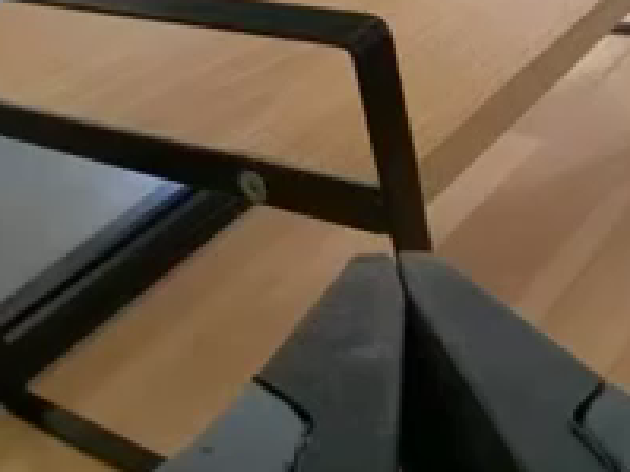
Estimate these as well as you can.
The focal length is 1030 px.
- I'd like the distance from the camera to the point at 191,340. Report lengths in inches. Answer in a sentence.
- The camera sees the point at 191,340 at a depth of 16.4 inches.
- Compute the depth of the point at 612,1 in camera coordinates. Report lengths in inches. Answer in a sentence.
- Along the camera's viewing axis, the point at 612,1 is 10.1 inches out.
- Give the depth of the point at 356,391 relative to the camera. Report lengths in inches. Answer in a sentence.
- From the viewpoint of this photo, the point at 356,391 is 2.9 inches away.
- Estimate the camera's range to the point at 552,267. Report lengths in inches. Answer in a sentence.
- The depth of the point at 552,267 is 16.4 inches.
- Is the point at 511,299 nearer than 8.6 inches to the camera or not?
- no
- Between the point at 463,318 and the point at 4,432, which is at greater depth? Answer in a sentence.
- In this photo, of the point at 463,318 and the point at 4,432, the more distant one is the point at 4,432.
